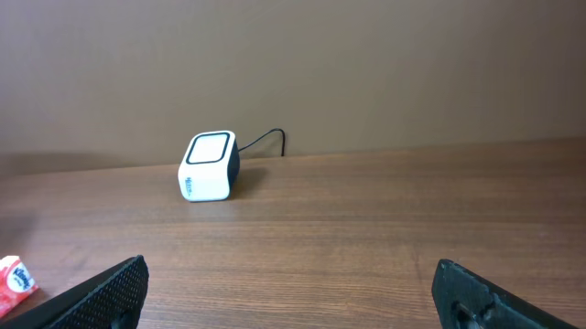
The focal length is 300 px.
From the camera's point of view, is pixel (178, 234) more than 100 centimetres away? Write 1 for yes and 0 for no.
0
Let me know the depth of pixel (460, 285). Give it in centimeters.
8.0 centimetres
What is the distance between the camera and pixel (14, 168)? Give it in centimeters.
79.3 centimetres
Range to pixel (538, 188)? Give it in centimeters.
42.0 centimetres
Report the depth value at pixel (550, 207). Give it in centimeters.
38.1 centimetres
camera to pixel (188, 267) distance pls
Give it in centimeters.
37.4 centimetres
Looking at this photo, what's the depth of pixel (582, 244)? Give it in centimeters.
32.2 centimetres
